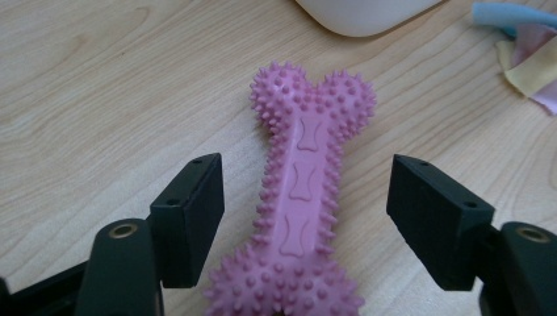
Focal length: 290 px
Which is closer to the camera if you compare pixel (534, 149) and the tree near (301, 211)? no tree in view
Check whether the camera can see a pink spiked rubber bone toy. yes
